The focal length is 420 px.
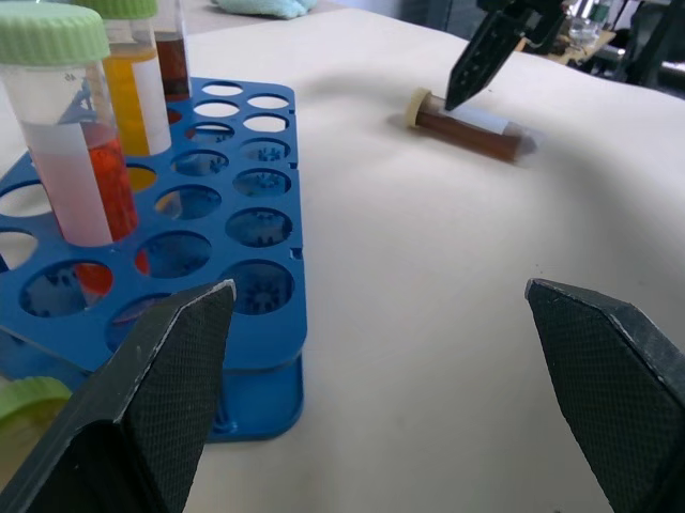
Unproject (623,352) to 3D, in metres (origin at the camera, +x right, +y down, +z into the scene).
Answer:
(0.045, 0.015, 0.068)

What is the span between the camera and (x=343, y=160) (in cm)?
30.4

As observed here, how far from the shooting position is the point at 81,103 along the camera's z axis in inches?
4.92

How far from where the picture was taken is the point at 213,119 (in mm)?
245

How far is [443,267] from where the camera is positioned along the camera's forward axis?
22.2cm

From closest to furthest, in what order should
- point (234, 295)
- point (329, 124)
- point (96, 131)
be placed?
point (234, 295), point (96, 131), point (329, 124)

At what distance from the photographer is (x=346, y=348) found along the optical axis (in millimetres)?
175

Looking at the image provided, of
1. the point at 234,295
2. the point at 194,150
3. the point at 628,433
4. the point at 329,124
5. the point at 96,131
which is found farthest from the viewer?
the point at 329,124

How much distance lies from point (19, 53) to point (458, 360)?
176mm

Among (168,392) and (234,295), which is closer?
(168,392)

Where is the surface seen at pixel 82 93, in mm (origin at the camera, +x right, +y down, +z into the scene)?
(-77, -50, 124)

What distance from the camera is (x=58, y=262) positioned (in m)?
0.145

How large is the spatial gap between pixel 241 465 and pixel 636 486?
0.362 ft

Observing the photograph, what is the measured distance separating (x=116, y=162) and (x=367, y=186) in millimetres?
166

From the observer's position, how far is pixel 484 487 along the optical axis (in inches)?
5.31

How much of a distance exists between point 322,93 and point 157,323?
37.5cm

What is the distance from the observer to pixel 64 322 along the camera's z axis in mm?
127

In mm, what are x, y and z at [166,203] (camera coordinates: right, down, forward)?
(-77, -25, 185)

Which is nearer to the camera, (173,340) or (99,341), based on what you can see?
(173,340)

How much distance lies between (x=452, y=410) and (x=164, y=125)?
0.185 m

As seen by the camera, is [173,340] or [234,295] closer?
[173,340]

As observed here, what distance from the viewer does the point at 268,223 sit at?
18.4 centimetres

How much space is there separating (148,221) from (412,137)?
0.798 feet
